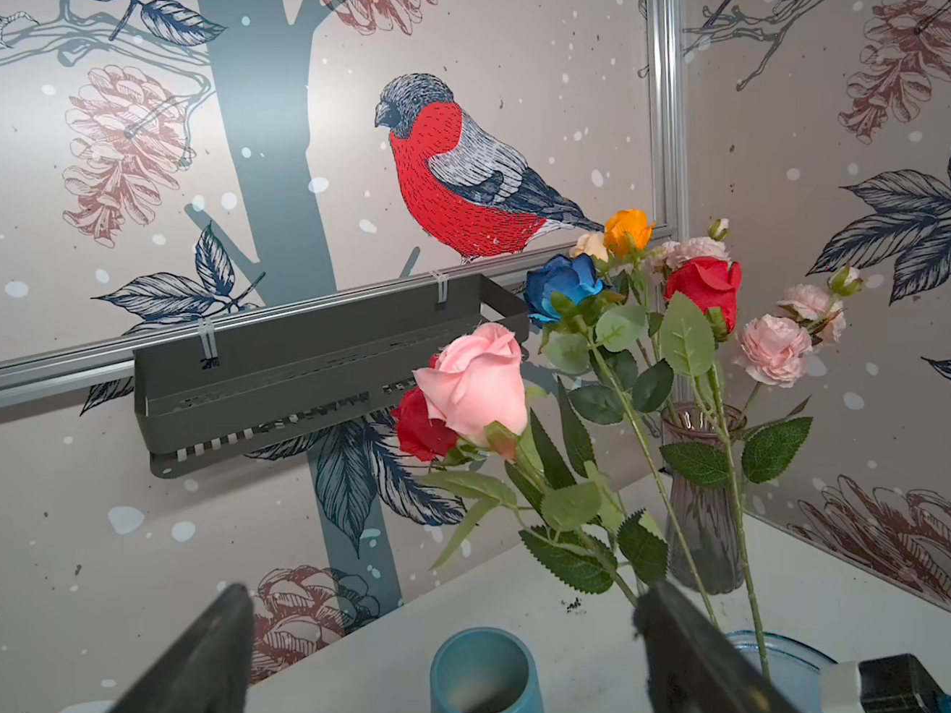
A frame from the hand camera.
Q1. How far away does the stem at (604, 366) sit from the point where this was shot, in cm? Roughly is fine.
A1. 37 cm

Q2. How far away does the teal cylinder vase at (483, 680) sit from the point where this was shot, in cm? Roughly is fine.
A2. 36 cm

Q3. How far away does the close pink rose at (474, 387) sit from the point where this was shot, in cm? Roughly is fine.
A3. 23 cm

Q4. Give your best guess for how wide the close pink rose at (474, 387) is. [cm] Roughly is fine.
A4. 5 cm

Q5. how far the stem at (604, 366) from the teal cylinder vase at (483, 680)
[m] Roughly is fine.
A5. 0.24 m

